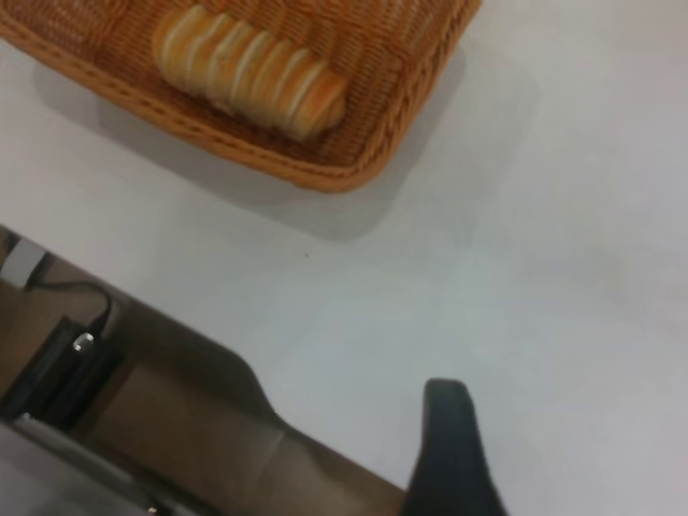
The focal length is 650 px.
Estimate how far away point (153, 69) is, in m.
0.494
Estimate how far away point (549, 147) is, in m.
0.491
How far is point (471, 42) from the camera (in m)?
0.518
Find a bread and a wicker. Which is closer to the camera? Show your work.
Bread: pixel (256, 75), depth ~ 44.2 cm
Wicker: pixel (392, 45), depth ~ 50.0 cm
Compare the depths: 44.2 < 50.0
Answer: bread
